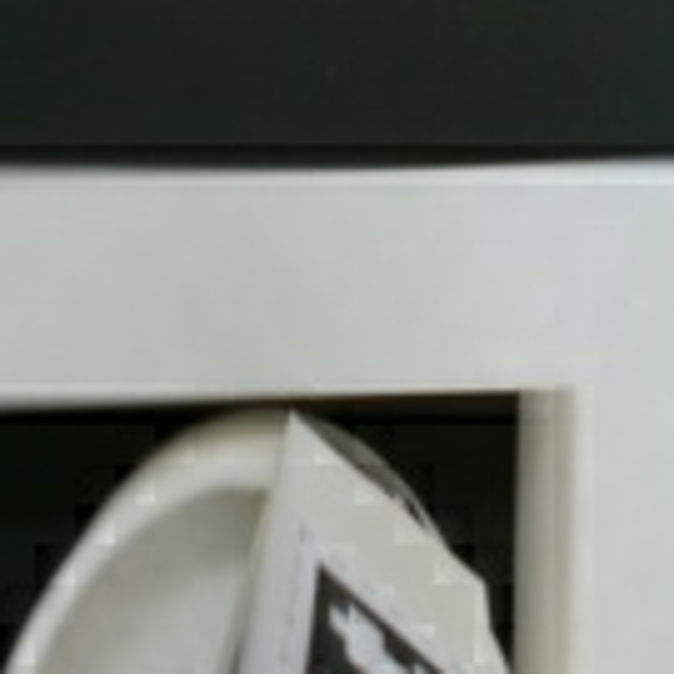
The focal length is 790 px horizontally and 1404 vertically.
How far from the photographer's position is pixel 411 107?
0.15m

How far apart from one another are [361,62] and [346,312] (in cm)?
3.9

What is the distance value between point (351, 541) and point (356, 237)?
0.094 feet

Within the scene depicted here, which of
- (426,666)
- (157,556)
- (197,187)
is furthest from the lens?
(157,556)

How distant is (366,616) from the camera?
0.10 metres

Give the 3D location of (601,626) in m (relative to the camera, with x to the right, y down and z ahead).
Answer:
(0.044, 0.027, 0.132)

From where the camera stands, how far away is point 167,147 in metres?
0.15

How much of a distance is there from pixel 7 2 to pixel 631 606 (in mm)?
126

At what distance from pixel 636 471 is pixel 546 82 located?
1.91 inches

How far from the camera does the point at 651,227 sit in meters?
0.13

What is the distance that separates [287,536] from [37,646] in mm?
47

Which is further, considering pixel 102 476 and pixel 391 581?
pixel 102 476

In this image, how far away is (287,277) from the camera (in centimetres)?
12.4

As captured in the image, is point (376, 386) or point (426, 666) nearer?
point (426, 666)

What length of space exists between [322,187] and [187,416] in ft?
0.15

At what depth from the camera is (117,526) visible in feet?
0.41

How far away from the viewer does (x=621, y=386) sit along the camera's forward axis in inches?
5.12

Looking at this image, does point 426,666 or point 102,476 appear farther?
point 102,476

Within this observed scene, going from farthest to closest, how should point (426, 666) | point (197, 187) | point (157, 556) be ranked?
point (157, 556), point (197, 187), point (426, 666)

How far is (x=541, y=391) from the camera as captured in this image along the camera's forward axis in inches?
5.62

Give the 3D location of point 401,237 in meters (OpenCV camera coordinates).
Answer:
(0.010, -0.009, 0.125)

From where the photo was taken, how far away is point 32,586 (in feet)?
0.50

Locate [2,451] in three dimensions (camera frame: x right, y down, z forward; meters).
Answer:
(-0.064, 0.012, 0.150)
